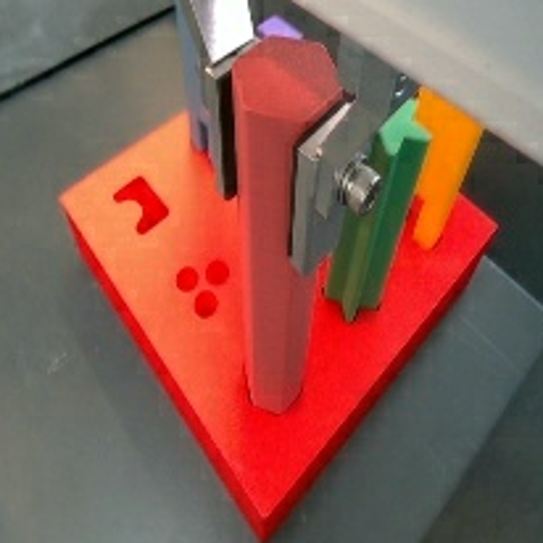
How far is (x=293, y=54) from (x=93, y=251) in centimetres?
20.0

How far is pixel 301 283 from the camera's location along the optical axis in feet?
0.537

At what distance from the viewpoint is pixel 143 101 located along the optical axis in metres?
0.436

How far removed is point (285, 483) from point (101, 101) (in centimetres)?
36.4

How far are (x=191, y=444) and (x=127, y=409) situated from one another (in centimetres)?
4.9

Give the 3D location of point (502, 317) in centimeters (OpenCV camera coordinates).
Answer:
(18.0, 2.7, 32.5)

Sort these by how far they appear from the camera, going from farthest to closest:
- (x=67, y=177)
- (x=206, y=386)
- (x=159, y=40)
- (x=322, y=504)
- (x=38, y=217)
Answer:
(x=159, y=40)
(x=67, y=177)
(x=38, y=217)
(x=322, y=504)
(x=206, y=386)

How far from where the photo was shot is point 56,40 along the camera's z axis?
0.454 meters

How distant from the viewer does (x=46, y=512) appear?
0.799 feet

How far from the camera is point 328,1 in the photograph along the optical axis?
0.082 meters

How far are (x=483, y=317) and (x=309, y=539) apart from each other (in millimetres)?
188

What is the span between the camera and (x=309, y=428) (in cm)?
22.5

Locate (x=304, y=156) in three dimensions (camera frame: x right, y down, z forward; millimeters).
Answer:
(9, -23, 112)

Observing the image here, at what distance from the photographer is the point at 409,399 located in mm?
290

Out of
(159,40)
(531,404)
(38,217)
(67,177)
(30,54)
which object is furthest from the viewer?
(159,40)

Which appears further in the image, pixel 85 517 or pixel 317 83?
pixel 85 517

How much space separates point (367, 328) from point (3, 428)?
9.72 inches

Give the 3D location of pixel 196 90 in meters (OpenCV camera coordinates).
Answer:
(-0.054, -0.096, 0.294)

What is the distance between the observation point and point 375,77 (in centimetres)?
9.9

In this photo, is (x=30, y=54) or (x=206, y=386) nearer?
(x=206, y=386)

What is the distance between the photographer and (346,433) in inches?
10.17

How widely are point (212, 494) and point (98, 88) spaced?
0.352 m

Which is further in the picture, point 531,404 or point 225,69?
point 531,404
